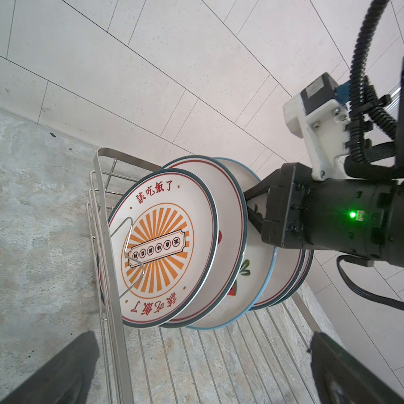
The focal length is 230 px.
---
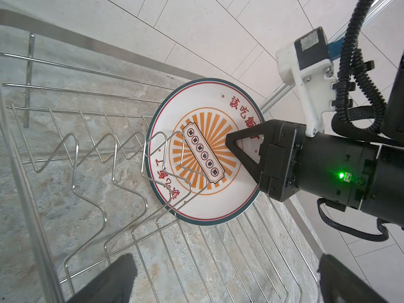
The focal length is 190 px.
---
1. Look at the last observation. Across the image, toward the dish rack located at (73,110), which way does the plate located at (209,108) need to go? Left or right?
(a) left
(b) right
(a) left
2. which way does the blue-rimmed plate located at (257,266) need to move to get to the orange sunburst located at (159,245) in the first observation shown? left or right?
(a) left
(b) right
(a) left
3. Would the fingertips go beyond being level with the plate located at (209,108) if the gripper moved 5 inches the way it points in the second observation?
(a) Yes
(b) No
(b) No
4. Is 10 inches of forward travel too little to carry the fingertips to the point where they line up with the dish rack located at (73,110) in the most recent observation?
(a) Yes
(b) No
(b) No
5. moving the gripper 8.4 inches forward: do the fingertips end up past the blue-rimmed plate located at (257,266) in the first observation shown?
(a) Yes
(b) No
(a) Yes
